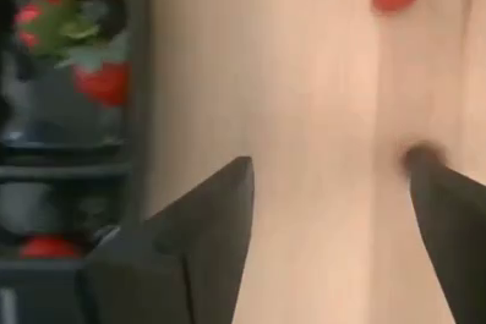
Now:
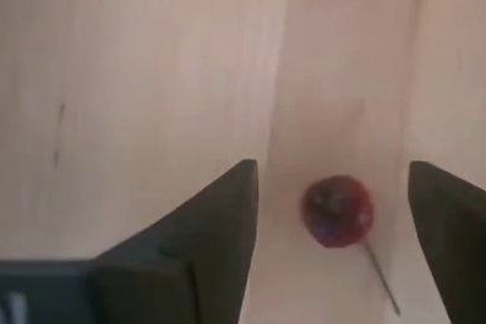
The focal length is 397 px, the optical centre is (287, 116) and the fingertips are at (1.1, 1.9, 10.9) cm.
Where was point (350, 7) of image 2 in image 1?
[421, 33]
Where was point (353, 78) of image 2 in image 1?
[425, 79]
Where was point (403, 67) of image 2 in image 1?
[458, 69]
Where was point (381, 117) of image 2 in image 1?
[445, 102]
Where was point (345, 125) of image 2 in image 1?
[422, 108]
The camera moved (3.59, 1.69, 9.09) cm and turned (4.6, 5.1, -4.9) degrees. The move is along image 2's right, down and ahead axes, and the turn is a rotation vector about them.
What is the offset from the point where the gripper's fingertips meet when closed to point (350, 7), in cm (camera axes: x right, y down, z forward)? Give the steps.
Match in image 1: (421, 33)
Lens distortion: small
Without the rotation = (421, 33) rotated by (-4.6, -5.1, 4.9) degrees = (386, 77)
Shift in y = 77 - 7 = 70 px
Pixels from centre = 77 - 116 = -39 px
Depth = (focal length × move down - pixels from centre × move ahead) / shift = (397 × 1.69 - (-39) × 9.09) / 70 = (670.93 - (-354.51)) / 70 = 1025.44 / 70 = 14.6 cm
Right of the camera = (x - centre x) × depth / focal length = (350 - 287) × 14.6 / 397 = 2.3 cm
Down from the camera = (y - centre y) × depth / focal length = (7 - 116) × 14.6 / 397 = -4.0 cm
From the fingertips = (right, down, depth) - fingertips = (2.3, -4.0, 14.6) - (1.1, 1.9, 10.9) = (1.2, -5.9, 3.7) cm
If I closed now, would that point be between the fingertips? no
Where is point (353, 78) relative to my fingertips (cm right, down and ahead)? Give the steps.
Match in image 1: (425, 79)
Lens distortion: small
Without the rotation = (425, 79) rotated by (-4.6, -5.1, 4.9) degrees = (387, 122)
Shift in y = 122 - 78 = 44 px
Pixels from centre = 122 - 116 = 6 px
Depth = (focal length × move down - pixels from centre × move ahead) / shift = (397 × 1.69 - 6 × 9.09) / 44 = (670.93 - 54.54) / 44 = 616.39 / 44 = 14.0 cm
Right of the camera = (x - centre x) × depth / focal length = (353 - 287) × 14.0 / 397 = 2.3 cm
Down from the camera = (y - centre y) × depth / focal length = (78 - 116) × 14.0 / 397 = -1.3 cm
From the fingertips = (right, down, depth) - fingertips = (2.3, -1.3, 14.0) - (1.1, 1.9, 10.9) = (1.2, -3.2, 3.1) cm
If I closed now, would that point be between the fingertips? no
